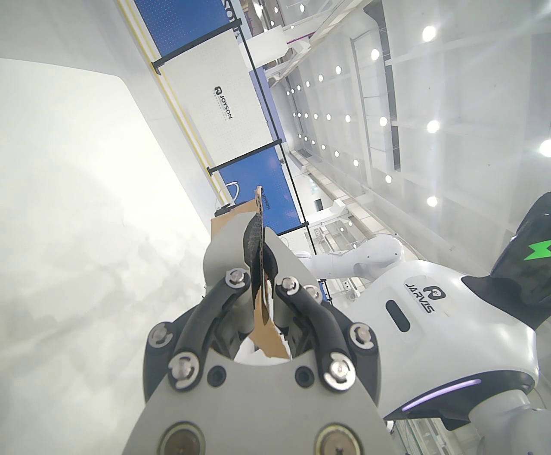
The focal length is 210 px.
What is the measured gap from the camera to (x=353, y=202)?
6342mm

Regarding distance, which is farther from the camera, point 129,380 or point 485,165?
point 485,165

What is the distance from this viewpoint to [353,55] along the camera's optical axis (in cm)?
451.5

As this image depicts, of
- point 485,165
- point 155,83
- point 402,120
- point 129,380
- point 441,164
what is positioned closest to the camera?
point 129,380

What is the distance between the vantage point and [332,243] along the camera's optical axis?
618.0cm

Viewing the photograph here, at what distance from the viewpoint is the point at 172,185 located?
643mm

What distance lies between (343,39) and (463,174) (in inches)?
156.98

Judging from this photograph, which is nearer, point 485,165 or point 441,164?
point 485,165

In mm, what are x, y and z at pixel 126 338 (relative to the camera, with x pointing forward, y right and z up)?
(311, -214, -168)

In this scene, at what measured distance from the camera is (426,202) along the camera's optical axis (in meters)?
4.375

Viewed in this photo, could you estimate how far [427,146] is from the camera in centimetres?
385.0

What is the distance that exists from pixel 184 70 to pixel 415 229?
545.1 cm

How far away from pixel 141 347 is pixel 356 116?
21.103 feet

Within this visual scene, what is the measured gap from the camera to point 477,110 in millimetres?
2789

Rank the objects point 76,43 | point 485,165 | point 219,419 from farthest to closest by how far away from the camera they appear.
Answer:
1. point 485,165
2. point 76,43
3. point 219,419

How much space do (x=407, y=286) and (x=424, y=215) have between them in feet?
17.510

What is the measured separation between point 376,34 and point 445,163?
2.882m

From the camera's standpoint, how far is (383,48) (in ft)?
12.457

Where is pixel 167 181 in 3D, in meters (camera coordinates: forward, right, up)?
(0.619, -0.291, 0.151)

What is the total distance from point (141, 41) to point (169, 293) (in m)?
3.270

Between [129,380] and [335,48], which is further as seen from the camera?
[335,48]

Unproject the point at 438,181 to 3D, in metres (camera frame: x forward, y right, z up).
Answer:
(3.906, 3.449, 0.995)

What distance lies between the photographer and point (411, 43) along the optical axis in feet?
10.748
